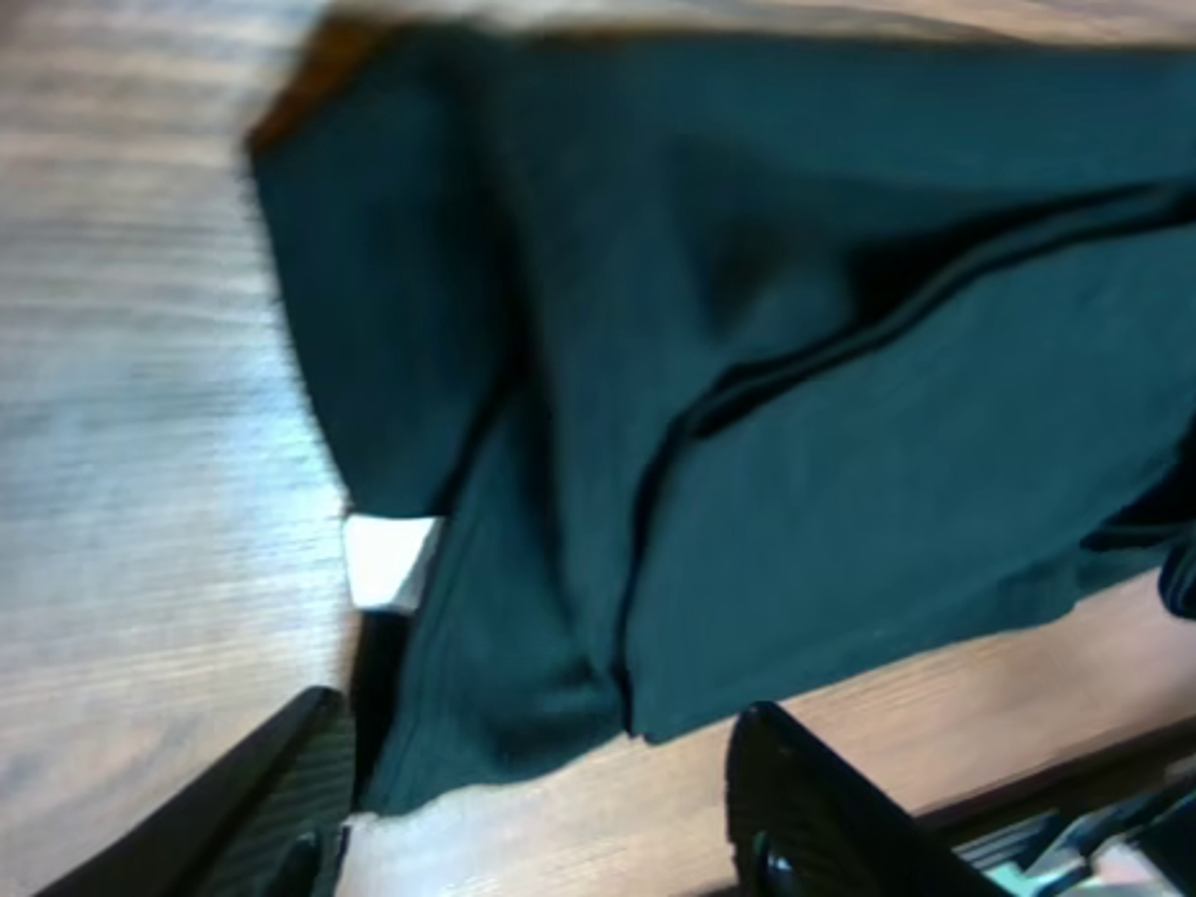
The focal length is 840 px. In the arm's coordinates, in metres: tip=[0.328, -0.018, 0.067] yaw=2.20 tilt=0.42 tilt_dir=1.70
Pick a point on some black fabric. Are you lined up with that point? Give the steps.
Black fabric: pixel (839, 338)
Spot straight below the gripper: (391, 385)
Gap right in the image ~ 0.076 m
Gap up in the image ~ 0.008 m
Image right, in the arm's axes = (cos(yaw), sin(yaw)) = (cos(2.20), sin(2.20)) = (-0.589, 0.808)
Image up, in the arm's axes = (-sin(yaw), cos(yaw)) = (-0.808, -0.589)
Move = gap right * image right + gap up * image up = 0.076 * (-0.589, 0.808) + 0.008 * (-0.808, -0.589) = (-0.051, 0.057) m
Target = tip + move = (0.328, -0.018) + (-0.051, 0.057) = (0.277, 0.039) m
Distance to move = sqrt((-0.051)**2 + 0.057**2) = 0.076 m
Lined up (within 0.02 m)? 0.076 >= 0.02, so no
